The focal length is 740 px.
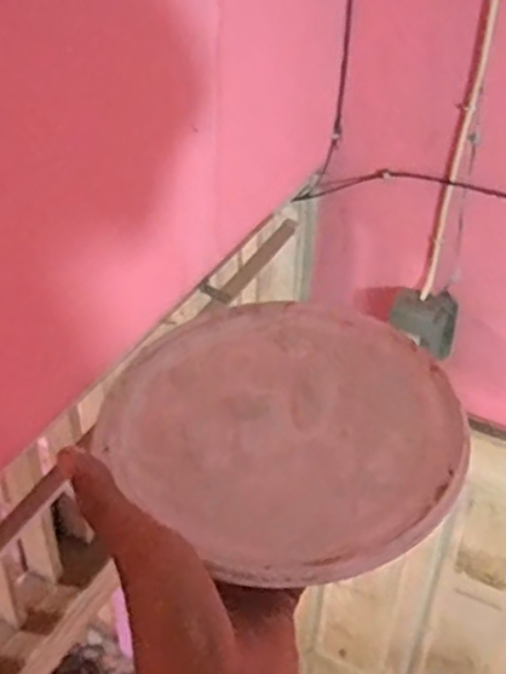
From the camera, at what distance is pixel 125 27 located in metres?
0.615

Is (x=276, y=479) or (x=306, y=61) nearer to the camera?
(x=276, y=479)

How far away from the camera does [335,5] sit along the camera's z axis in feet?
3.370

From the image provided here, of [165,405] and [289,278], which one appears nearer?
[165,405]

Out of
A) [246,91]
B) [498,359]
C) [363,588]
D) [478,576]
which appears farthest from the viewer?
[363,588]

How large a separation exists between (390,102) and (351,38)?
110 mm

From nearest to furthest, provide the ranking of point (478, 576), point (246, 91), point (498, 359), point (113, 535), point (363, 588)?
point (113, 535)
point (246, 91)
point (498, 359)
point (478, 576)
point (363, 588)

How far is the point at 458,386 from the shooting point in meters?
1.308

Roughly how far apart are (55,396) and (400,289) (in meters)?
0.709

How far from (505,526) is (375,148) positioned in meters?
0.738

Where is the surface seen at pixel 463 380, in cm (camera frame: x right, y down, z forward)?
(36.0, 7.3, 130.5)

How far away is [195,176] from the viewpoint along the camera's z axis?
80.7cm

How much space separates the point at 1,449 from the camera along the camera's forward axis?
0.654m

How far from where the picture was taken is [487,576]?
150.3 cm

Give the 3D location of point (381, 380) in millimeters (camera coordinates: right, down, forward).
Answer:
(67, 22, 394)

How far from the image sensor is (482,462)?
4.380ft

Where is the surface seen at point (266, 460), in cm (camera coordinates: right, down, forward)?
(0.6, 5.8, 36.1)

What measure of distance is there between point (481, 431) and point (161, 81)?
883mm

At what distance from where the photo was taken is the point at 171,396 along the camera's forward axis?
394 mm

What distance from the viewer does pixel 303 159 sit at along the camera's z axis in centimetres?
109.4

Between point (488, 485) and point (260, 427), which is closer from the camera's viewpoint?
point (260, 427)

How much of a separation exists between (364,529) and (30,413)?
1.409 ft

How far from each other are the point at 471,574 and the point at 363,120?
925 mm
